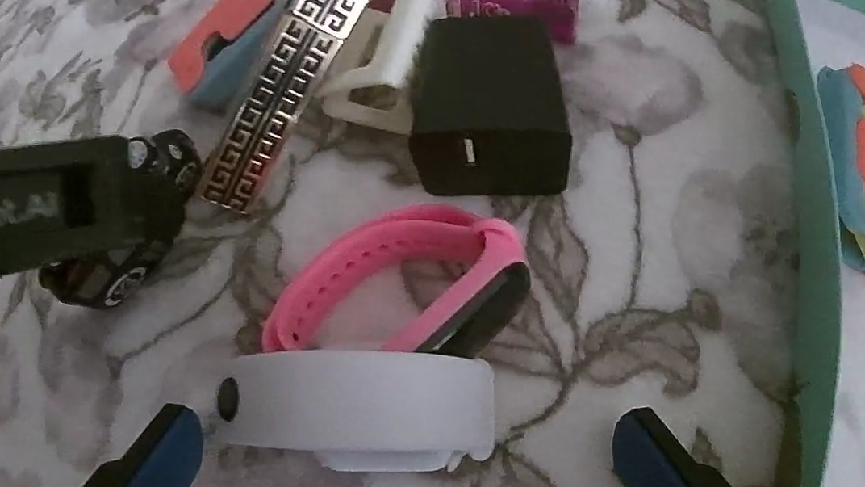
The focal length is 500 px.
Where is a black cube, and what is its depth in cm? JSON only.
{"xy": [492, 115], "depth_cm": 12.2}
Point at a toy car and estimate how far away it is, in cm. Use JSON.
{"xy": [98, 279], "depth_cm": 14.3}
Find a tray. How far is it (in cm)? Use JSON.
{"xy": [807, 220], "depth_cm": 10.9}
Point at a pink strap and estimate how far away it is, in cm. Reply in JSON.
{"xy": [395, 276], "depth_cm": 14.3}
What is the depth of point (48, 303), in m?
0.17
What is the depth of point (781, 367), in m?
0.11
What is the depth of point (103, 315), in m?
0.16
